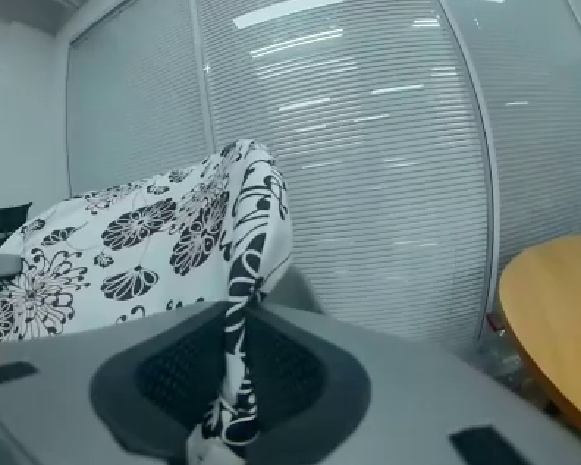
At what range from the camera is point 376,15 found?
0.302 metres

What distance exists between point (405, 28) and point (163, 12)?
0.509 m

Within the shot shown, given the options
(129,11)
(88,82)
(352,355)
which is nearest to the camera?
(352,355)

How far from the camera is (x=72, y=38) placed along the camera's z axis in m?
0.268

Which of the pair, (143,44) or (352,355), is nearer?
(352,355)

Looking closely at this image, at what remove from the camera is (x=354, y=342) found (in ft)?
0.251

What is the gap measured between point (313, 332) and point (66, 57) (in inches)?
32.59

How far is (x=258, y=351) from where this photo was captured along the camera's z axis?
9.3 cm

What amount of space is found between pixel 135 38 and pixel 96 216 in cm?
45.9

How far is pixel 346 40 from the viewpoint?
339mm

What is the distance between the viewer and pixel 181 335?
70 millimetres

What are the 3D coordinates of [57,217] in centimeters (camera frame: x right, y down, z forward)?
(-30.0, -0.8, 19.4)

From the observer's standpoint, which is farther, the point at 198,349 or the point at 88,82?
the point at 88,82

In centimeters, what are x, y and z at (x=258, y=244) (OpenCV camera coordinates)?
(-1.5, 0.6, 10.4)

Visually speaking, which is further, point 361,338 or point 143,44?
point 143,44

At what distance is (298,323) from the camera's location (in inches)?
3.46

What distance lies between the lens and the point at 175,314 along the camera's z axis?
0.274 ft

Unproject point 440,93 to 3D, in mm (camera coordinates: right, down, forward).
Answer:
(335, -277, 386)

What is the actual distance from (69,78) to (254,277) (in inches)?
31.27

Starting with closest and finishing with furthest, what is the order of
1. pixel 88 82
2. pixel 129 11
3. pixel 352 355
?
1. pixel 352 355
2. pixel 129 11
3. pixel 88 82

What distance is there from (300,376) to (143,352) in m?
0.052

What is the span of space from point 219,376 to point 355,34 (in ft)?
1.741

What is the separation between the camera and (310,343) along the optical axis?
0.074m
